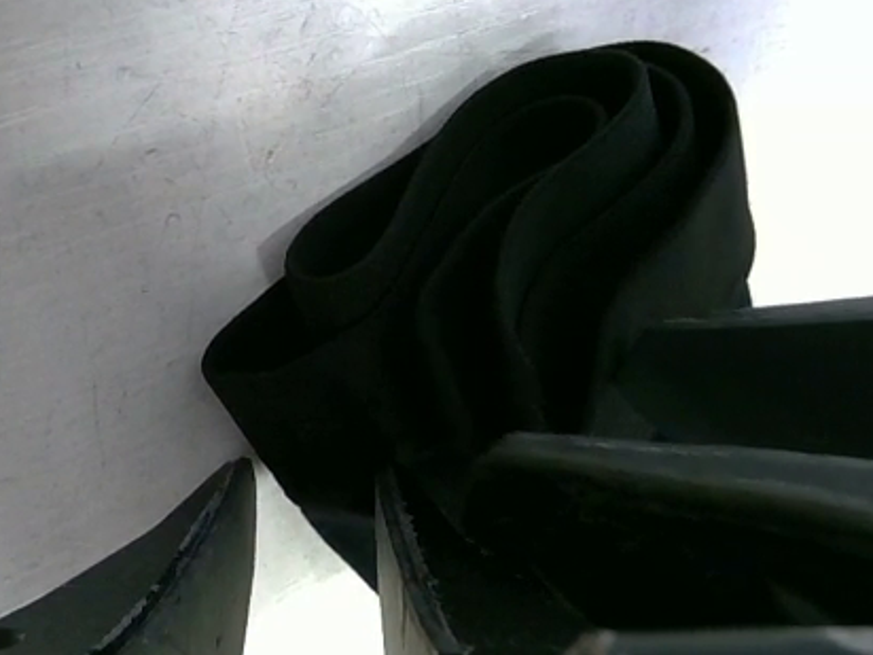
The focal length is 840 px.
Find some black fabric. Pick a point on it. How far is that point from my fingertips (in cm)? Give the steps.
Where the fingertips would meet: at (317, 476), depth: about 14.9 cm
Black fabric: at (460, 306), depth: about 12.9 cm
Forward = object depth - fingertip depth = 12.9 - 14.9 = -2.0 cm
Right of the fingertips: about 2.3 cm
Down from the fingertips: about -2.9 cm
Total distance = sqrt(forward^2 + right^2 + down^2) = sqrt((-2.0)^2 + 2.3^2 + (-2.9)^2) = 4.2 cm
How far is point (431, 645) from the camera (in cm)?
7.1
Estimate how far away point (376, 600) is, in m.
0.194
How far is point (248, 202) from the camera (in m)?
0.127
